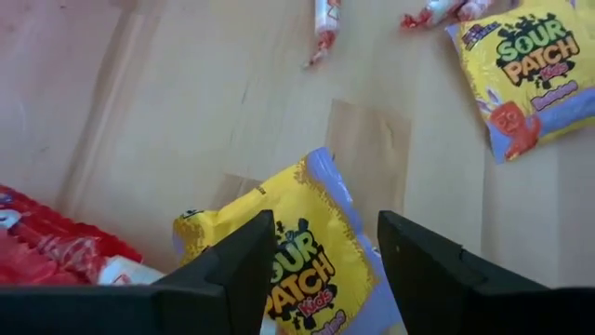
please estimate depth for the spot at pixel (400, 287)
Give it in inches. 3.5 in
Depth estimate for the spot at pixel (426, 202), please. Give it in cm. 14.7 cm
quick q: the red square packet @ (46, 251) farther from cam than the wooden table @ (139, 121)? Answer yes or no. no
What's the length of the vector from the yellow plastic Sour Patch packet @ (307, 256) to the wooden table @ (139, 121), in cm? 9.0 cm
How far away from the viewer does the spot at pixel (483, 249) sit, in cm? 14.9 cm
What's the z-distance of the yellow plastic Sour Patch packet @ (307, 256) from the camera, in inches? 4.6 in
